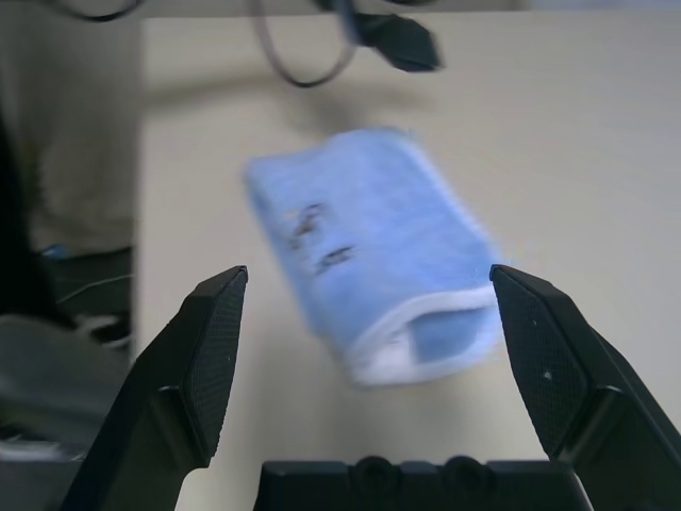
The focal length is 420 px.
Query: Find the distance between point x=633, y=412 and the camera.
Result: It's about 0.070 m away.
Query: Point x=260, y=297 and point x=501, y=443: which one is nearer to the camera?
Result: Point x=501, y=443 is closest.
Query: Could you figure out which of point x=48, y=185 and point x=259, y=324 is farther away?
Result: Probably point x=48, y=185.
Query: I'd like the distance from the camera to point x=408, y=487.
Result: About 0.059 m.
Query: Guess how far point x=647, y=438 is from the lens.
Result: 0.067 m or so.
